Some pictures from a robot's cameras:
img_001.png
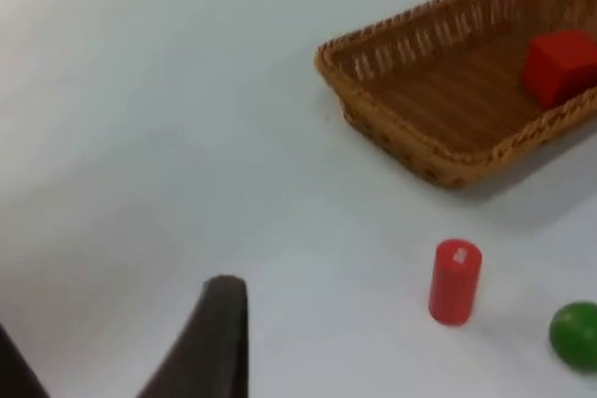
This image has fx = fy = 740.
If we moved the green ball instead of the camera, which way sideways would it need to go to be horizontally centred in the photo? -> Left.
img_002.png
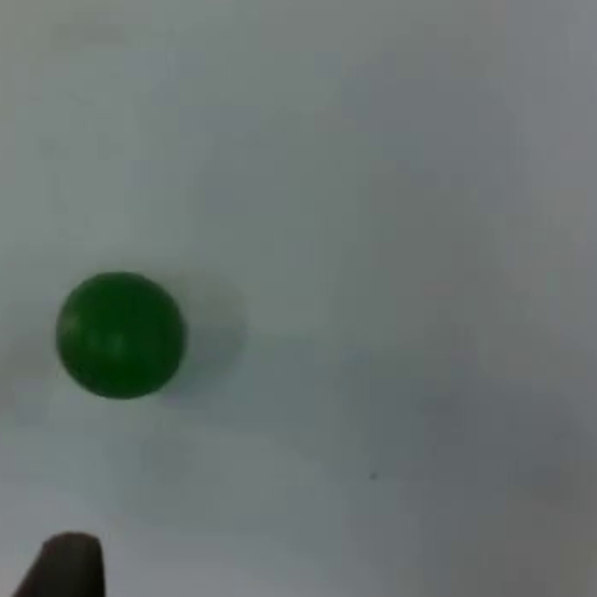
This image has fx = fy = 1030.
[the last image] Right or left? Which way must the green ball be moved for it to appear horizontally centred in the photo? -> Right.
